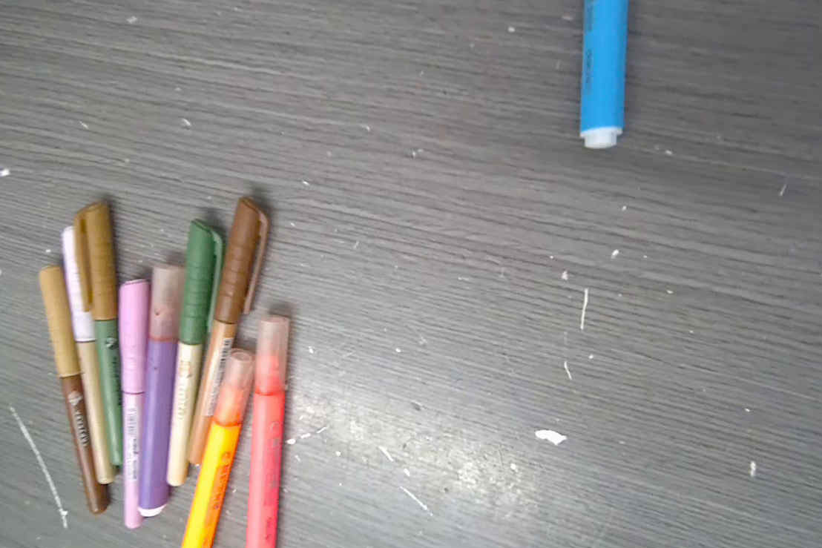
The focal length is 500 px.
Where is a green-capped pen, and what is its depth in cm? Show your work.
Location: (205, 242)
Endpoints: (183, 482), (207, 224)
Size in pixels = sqrt((207 - 183)**2 + (482 - 224)**2) = 259 px
Real size ~ 13.7 cm
Distance = focal length * real size / size in pixels = 500 * 13.7 / 259 = 26.4 cm
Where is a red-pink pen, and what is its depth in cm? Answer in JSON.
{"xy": [269, 387], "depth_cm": 25.1}
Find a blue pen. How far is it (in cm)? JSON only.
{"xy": [596, 124], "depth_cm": 19.2}
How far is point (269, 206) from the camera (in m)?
0.25
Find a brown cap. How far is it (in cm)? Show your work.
Location: (249, 220)
Endpoints: (231, 323), (255, 202)
Size in pixels = sqrt((255 - 231)**2 + (323 - 202)**2) = 123 px
Real size ~ 5.8 cm
Distance = focal length * real size / size in pixels = 500 * 5.8 / 123 = 23.6 cm
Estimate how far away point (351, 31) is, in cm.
22.6
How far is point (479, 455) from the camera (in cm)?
24.0
